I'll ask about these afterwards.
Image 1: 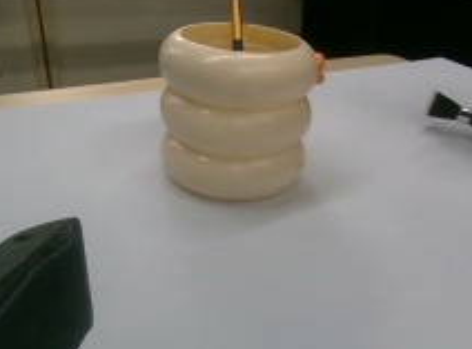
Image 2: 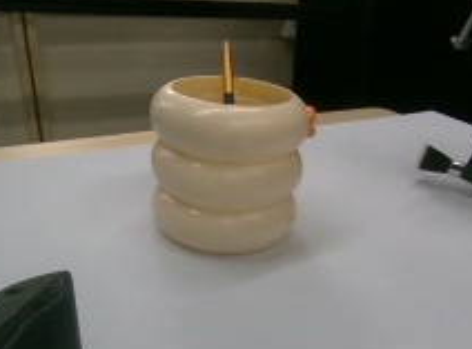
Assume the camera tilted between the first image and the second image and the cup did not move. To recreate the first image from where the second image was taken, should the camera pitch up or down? Down
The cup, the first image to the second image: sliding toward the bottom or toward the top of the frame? Toward the bottom
